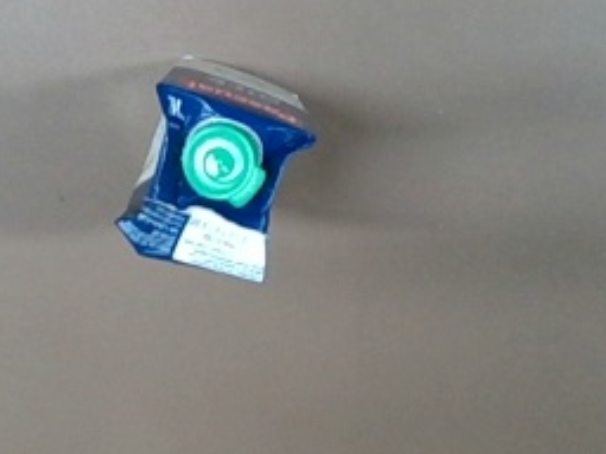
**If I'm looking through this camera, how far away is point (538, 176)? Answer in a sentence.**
The distance between the lens and point (538, 176) is 59.0 centimetres.

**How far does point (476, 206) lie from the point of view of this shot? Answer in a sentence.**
The distance between the lens and point (476, 206) is 59.1 centimetres.

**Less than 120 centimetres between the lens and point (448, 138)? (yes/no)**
Yes

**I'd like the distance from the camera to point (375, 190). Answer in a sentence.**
The estimated depth of point (375, 190) from the camera is 58.5 centimetres.

